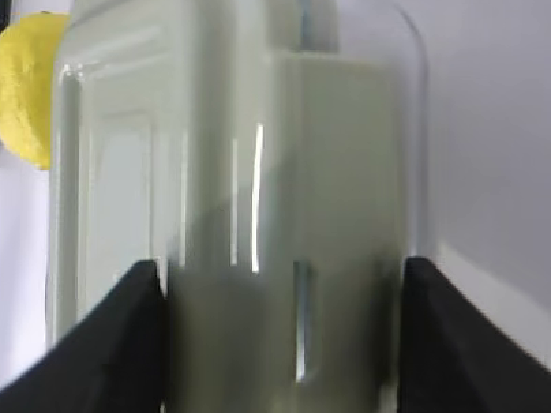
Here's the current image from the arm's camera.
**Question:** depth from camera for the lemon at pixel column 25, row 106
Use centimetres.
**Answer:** Depth: 27.6cm.

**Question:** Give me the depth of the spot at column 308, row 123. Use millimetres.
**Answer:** Estimated at 96mm.

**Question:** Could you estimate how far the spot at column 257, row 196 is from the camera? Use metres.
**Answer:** About 0.097m from the camera.

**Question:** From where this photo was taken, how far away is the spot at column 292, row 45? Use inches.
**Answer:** 3.8in, roughly.

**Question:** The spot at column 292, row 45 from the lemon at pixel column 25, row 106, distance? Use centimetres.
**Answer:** 20.9cm

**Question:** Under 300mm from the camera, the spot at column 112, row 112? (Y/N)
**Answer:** Y

